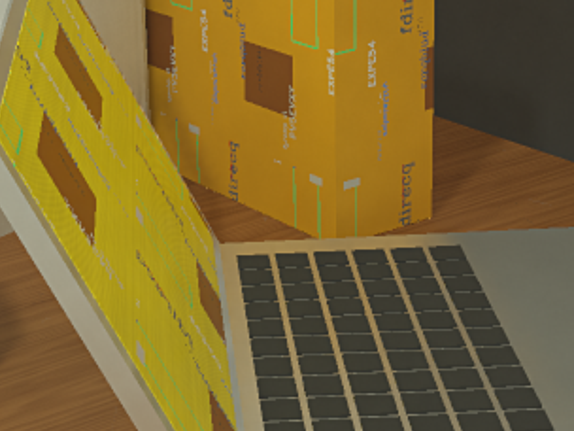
### I want to know how far the spot at pixel (450, 82) is from the camera. I need it in mm. Reply in plain English.
Measured from the camera, the spot at pixel (450, 82) is 1122 millimeters away.

### I want to know how far the laptop at (372, 367) is from the camera. I need it in mm. Reply in plain English.
Measured from the camera, the laptop at (372, 367) is 679 millimeters away.

### I want to know how far the box at (291, 51) is from the camera. I need it in mm. Reply in plain English.
Measured from the camera, the box at (291, 51) is 825 millimeters away.

### I want to know how far the spot at pixel (406, 360) is from the camera. I need it in mm. Reply in plain English.
Measured from the camera, the spot at pixel (406, 360) is 686 millimeters away.

### I want to know how far the spot at pixel (484, 258) is from the camera. I need it in mm. Reply in plain English.
Measured from the camera, the spot at pixel (484, 258) is 790 millimeters away.

### I want to know how far the spot at pixel (554, 420) is from the camera. I need it in mm. Reply in plain English.
Measured from the camera, the spot at pixel (554, 420) is 638 millimeters away.

### Would you say the spot at pixel (199, 414) lies more than 300 millimeters from where the camera is? (yes/no)
yes

